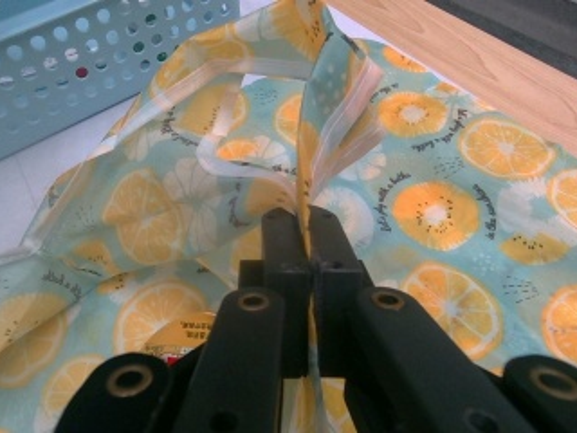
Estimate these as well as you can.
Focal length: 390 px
how far between point (386, 175) and point (554, 64)
Use inches. Tell me briefly. My estimate is 53 inches.
Need depth of the basket near (15, 89) from the camera. Use inches. Tell me briefly. Estimated at 9 inches.
Checking: how far is point (558, 177) from my camera right now, in inches? Tell me briefly. About 9 inches from the camera.
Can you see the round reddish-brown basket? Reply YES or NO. NO
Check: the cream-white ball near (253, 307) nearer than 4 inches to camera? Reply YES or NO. I can't spot any cream-white ball.
